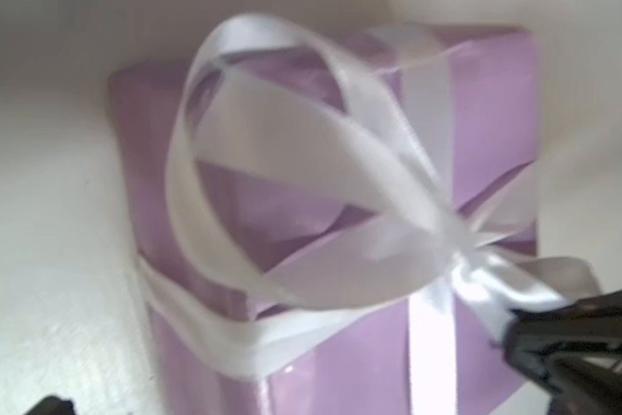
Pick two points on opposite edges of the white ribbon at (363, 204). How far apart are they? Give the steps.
Actual span ≈ 9.8 cm
Endpoints: (209, 365), (452, 113)
Span in pixels = sqrt((452 - 209)^2 + (365 - 113)^2) = 350 px
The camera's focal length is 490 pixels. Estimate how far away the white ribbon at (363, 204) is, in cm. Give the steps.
Distance = focal length * actual span / span in pixels = 490 * 9.8 / 350 = 13.7 cm
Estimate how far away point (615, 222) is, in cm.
40.3
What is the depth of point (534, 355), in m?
0.173
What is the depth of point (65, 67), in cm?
16.0
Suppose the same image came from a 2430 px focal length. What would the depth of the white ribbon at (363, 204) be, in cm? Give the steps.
Distance = focal length * actual span / span in pixels = 2430 * 9.8 / 350 = 68.0 cm
